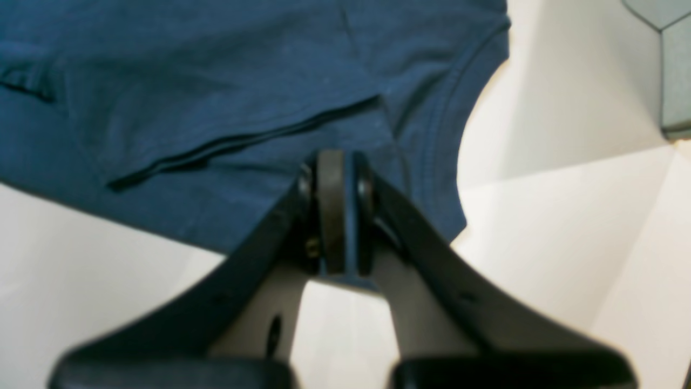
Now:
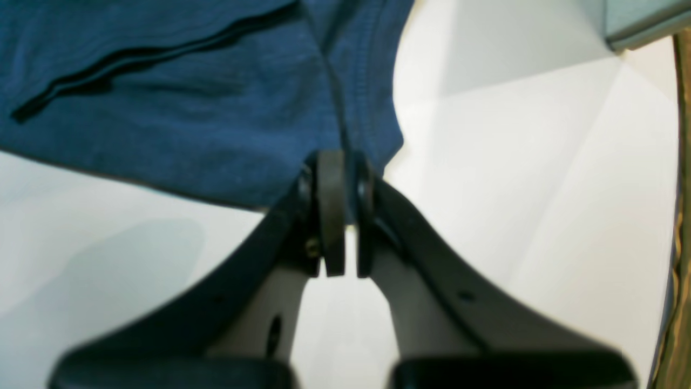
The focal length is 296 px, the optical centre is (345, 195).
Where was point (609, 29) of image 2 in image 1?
[665, 120]
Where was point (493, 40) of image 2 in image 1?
[552, 127]
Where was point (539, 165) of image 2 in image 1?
[594, 251]
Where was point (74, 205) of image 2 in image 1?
[161, 271]
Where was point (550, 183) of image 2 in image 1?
[604, 269]
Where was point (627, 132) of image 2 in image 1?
[681, 220]
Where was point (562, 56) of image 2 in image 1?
[619, 144]
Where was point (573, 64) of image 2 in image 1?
[629, 152]
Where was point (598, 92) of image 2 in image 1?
[654, 180]
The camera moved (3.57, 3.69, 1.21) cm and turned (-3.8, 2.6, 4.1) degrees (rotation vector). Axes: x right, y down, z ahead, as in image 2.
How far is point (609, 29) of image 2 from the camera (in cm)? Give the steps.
Match in image 1: (665, 120)
Lens distortion: small
Without the rotation = (665, 120) rotated by (3.8, -2.6, -4.1) degrees = (637, 81)
Parallax in y = 81 - 29 = 52 px
Pixels from centre = 81 - 195 = -114 px
Depth = (focal length * move down - pixels from centre * move ahead) / parallax = (296 * 3.69 - (-114) * 1.21) / 52 = (1092.24 - (-137.94)) / 52 = 1230.18 / 52 = 23.7 cm
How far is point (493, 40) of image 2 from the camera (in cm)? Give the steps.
Match in image 1: (552, 127)
Lens distortion: small
Without the rotation = (552, 127) rotated by (3.8, -2.6, -4.1) degrees = (530, 94)
Parallax in y = 94 - 40 = 54 px
Pixels from centre = 94 - 195 = -101 px
Depth = (focal length * move down - pixels from centre * move ahead) / parallax = (296 * 3.69 - (-101) * 1.21) / 54 = (1092.24 - (-122.21)) / 54 = 1214.45 / 54 = 22.5 cm
